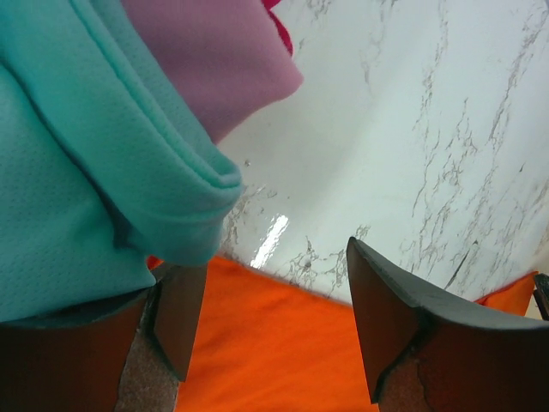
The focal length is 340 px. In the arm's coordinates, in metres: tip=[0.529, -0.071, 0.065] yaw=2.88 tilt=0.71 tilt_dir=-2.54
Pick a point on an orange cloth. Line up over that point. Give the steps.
Orange cloth: pixel (277, 349)
Going straight down, the gripper lands at: (232, 213)
Error right in the picture ≈ 0.029 m
Error up in the picture ≈ -0.115 m
Picture right, in the arm's axes = (cos(yaw), sin(yaw)) = (cos(2.88), sin(2.88)) = (-0.966, 0.259)
Picture up, in the arm's axes = (-sin(yaw), cos(yaw)) = (-0.259, -0.966)
Move = error right × picture right + error up × picture up = 0.029 × (-0.966, 0.259) + (-0.115) × (-0.259, -0.966) = (0.002, 0.119) m
Goal = tip + move = (0.529, -0.071) + (0.002, 0.119) = (0.531, 0.048) m
Distance to move = √(0.002² + 0.119²) = 0.119 m
Lined up before moving (within 0.02 m)? 0.119 ≥ 0.02, so no
